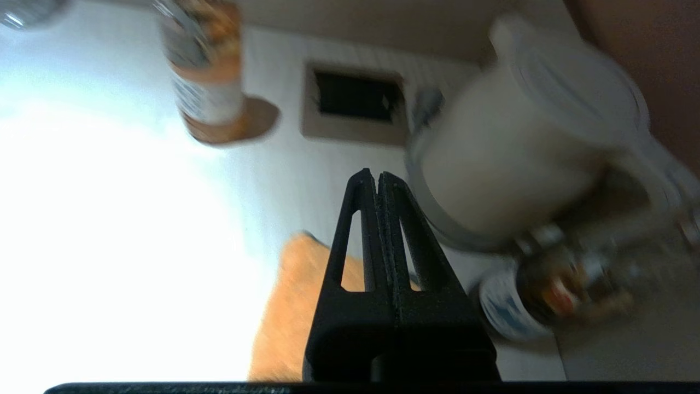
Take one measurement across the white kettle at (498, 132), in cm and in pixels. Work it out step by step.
True size ~ 22.9 cm
Opposite edges: (407, 154), (643, 99)
Size in the image = sqrt((643 - 407)**2 + (154 - 99)**2) = 242 px
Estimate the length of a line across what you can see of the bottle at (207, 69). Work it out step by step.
True size ~ 6.1 cm
Opposite edges: (172, 72), (241, 68)
Size in the image = sqrt((241 - 172)**2 + (72 - 68)**2) = 69 px
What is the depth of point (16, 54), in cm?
40.8
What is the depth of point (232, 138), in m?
0.400
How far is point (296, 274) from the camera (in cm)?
30.7
